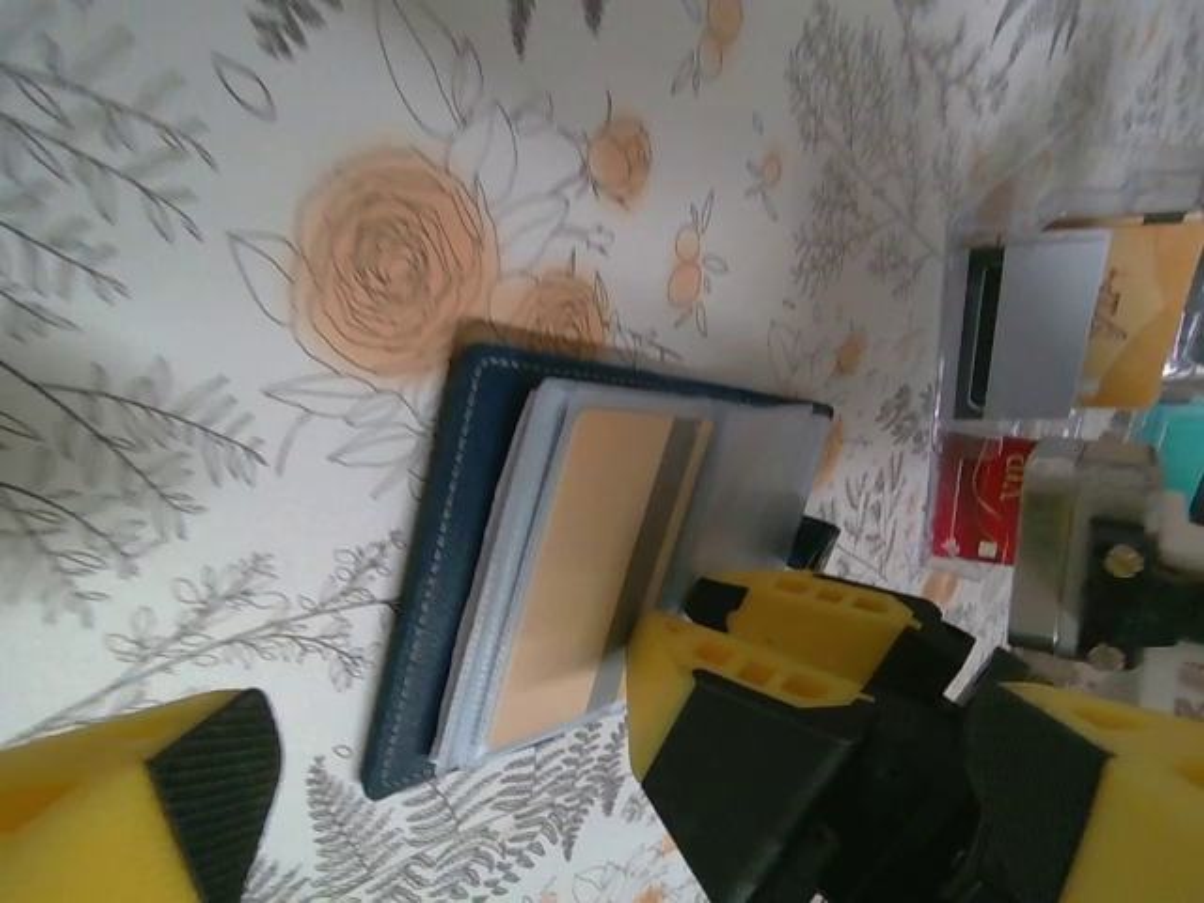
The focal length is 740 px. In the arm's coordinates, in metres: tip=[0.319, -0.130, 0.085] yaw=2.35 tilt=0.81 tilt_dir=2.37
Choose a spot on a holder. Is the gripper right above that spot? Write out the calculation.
Holder: at (424, 565)
Where the gripper would land: (349, 529)
Offset right in the image ≈ 0.011 m
Offset up in the image ≈ -0.011 m
Image right, in the arm's axes = (cos(yaw), sin(yaw)) = (cos(2.35), sin(2.35)) = (-0.703, 0.711)
Image up, in the arm's axes = (-sin(yaw), cos(yaw)) = (-0.711, -0.703)
Move = offset right × image right + offset up × image up = 0.011 × (-0.703, 0.711) + (-0.011) × (-0.711, -0.703) = (0.000, 0.016) m
Target = tip + move = (0.319, -0.130) + (0.000, 0.016) = (0.319, -0.114) m
Distance to move = √(0.000² + 0.016²) = 0.016 m
Lined up (within 0.02 m)? 0.016 < 0.02, so yes
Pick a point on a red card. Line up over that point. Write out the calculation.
Red card: at (981, 505)
Where the gripper would land: (349, 529)
Offset right in the image ≈ 0.313 m
Offset up in the image ≈ -0.114 m (measured parallel to the ground, though from here the point appears above the landing spot)
Image right, in the arm's axes = (cos(yaw), sin(yaw)) = (cos(2.35), sin(2.35)) = (-0.703, 0.711)
Image up, in the arm's axes = (-sin(yaw), cos(yaw)) = (-0.711, -0.703)
Move = offset right × image right + offset up × image up = 0.313 × (-0.703, 0.711) + (-0.114) × (-0.711, -0.703) = (-0.139, 0.303) m
Target = tip + move = (0.319, -0.130) + (-0.139, 0.303) = (0.180, 0.173) m
Distance to move = √((-0.139)² + 0.303²) = 0.333 m
Lined up to begin with (within 0.02 m)? 0.333 ≥ 0.02, so no
